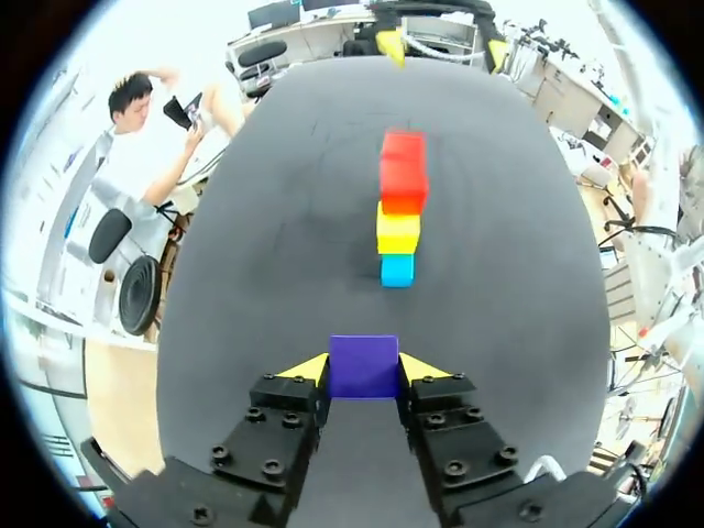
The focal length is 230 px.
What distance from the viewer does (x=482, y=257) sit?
24.6 centimetres

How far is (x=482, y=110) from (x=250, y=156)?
0.461 meters

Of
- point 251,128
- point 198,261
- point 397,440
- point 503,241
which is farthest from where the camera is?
point 251,128

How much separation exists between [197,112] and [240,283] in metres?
1.123

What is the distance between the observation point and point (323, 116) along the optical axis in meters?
0.359

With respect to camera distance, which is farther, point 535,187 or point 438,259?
point 535,187

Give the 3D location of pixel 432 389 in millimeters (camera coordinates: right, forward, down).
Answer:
(27, 76, 46)

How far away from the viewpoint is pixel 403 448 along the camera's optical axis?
0.183 metres

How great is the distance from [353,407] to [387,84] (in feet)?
1.923

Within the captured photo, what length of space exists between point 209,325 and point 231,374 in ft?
0.230

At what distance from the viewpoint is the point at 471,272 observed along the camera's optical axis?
241 millimetres

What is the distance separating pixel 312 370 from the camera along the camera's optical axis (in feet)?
0.309

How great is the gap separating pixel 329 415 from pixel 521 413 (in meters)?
0.217

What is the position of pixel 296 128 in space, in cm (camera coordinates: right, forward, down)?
(-12.0, 35.2, -25.6)

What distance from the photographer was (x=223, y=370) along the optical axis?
8.76 inches

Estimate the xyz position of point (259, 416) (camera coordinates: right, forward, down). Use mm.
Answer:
(-36, 63, 52)

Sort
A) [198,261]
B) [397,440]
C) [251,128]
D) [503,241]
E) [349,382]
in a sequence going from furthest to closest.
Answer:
[251,128] → [198,261] → [503,241] → [397,440] → [349,382]

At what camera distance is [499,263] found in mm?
242

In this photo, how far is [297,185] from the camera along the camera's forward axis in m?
0.301

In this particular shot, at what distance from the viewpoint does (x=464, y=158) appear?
299 millimetres

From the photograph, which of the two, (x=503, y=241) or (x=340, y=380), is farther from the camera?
(x=503, y=241)

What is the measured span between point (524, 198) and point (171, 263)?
1.750 m

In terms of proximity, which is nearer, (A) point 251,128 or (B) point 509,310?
(B) point 509,310
